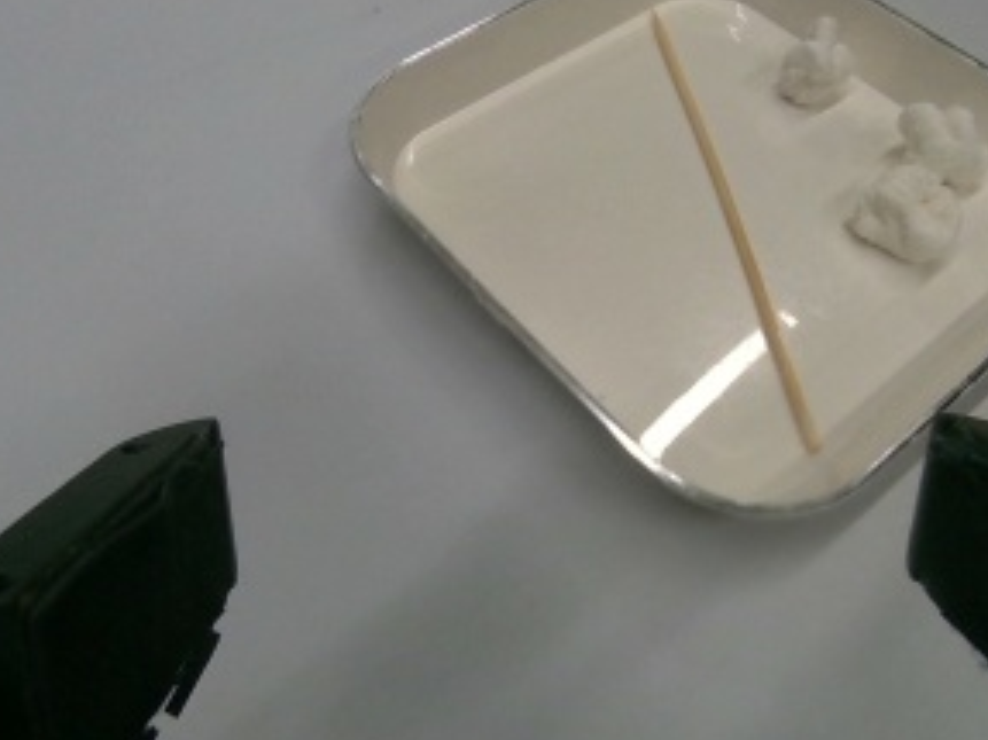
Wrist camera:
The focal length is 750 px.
Seen from the camera, the shallow white tray lies at a depth of 20.5 centimeters.
As the crow flies, the thin wooden skewer at (662,32) to the shallow white tray at (524,146) is 6.5 centimeters.
The physical width of the small white crumb at (903,222) comes out to 2.2 centimeters.
